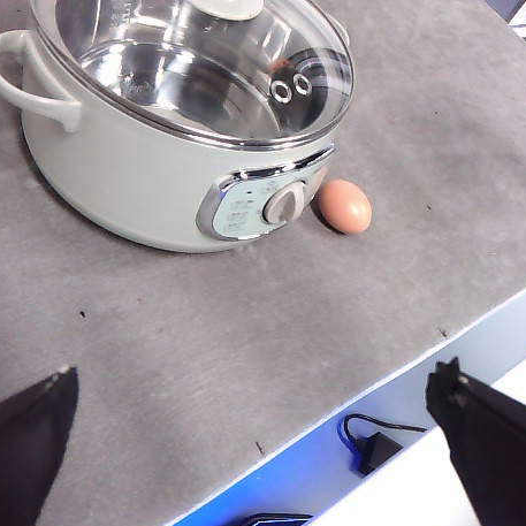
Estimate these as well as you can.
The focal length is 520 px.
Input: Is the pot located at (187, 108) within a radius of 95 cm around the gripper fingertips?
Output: yes
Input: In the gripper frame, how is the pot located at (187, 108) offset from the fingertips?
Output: left 6.4 cm; up 4.8 cm; forward 39.1 cm
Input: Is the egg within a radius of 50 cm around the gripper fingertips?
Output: yes
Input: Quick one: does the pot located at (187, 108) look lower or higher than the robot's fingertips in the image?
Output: higher
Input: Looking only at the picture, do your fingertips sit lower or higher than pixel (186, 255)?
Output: lower
